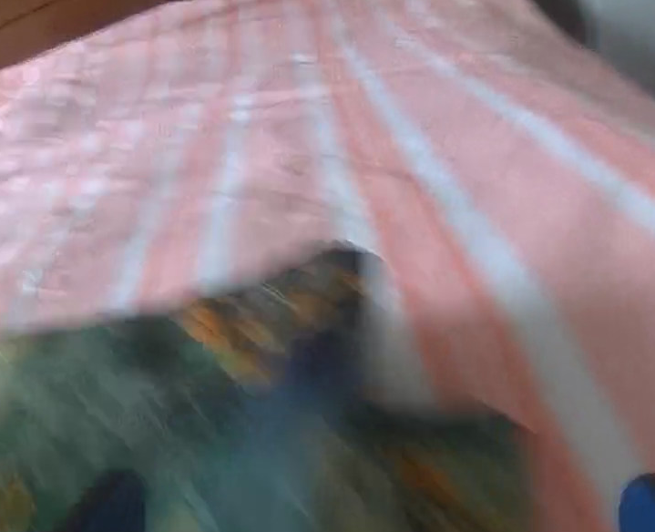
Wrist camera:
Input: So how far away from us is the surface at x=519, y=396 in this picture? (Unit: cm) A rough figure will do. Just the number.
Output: 26
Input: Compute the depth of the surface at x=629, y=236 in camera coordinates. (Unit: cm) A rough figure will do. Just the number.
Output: 33
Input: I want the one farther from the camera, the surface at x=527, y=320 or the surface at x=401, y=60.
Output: surface at x=401, y=60
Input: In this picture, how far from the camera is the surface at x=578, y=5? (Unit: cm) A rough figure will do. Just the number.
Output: 139
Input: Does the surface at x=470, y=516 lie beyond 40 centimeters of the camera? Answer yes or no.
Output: No
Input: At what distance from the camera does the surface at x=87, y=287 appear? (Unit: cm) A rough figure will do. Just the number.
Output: 49
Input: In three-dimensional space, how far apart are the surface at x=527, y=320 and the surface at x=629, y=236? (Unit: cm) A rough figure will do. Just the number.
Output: 10
